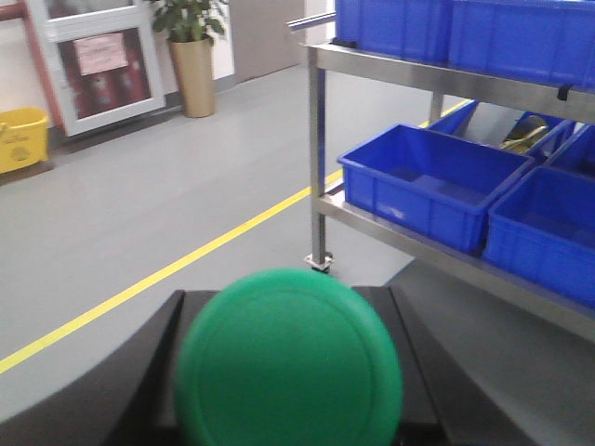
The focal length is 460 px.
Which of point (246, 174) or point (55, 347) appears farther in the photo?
point (246, 174)

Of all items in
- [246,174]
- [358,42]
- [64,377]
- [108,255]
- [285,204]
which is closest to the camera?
[358,42]

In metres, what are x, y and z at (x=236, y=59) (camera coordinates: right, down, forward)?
(-0.404, -1.193, 3.842)

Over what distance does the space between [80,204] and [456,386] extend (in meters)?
2.538

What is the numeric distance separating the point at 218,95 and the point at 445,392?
3.856m

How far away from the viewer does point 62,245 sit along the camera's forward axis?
206.2cm

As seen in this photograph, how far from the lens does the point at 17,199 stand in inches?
97.41

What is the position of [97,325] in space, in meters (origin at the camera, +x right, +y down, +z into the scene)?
(-0.658, 0.431, 1.624)

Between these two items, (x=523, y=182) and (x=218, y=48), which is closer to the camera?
(x=523, y=182)

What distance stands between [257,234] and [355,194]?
70.3 centimetres

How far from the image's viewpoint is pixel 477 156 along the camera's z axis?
4.695 ft

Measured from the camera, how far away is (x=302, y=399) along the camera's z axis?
76mm

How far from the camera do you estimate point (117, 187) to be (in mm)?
2518

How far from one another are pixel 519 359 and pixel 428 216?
0.559 meters

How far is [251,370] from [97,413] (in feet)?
0.080

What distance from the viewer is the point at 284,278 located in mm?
84

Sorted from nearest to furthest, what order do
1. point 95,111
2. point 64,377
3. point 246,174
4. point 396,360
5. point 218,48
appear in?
point 396,360 → point 64,377 → point 246,174 → point 95,111 → point 218,48

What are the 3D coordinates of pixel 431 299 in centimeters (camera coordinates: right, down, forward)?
(52.3, 34.6, 164.3)

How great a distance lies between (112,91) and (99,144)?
0.359 metres

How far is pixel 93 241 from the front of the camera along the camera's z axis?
82.05 inches

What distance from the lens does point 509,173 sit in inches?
54.04

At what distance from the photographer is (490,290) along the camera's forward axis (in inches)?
45.71

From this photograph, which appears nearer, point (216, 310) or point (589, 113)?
point (216, 310)
